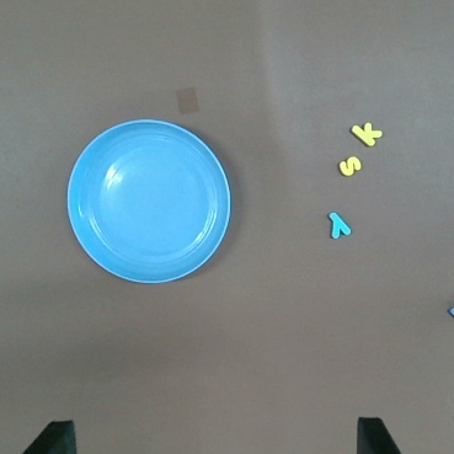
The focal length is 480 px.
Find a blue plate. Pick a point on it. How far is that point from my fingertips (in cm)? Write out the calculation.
Where the fingertips would meet: at (218, 428), depth ~ 16.4 cm
Blue plate: at (149, 201), depth ~ 59.5 cm
Forward = object depth - fingertip depth = 59.5 - 16.4 = 43.1 cm
Right of the fingertips ~ -11.3 cm
Down from the fingertips ~ -12.0 cm
Straight-line distance = sqrt(forward**2 + right**2 + down**2) = sqrt(43.1**2 + (-11.3)**2 + (-12.0)**2) = 46.1 cm
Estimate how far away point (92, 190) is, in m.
0.585
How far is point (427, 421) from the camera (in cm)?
64.4
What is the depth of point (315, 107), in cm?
58.5
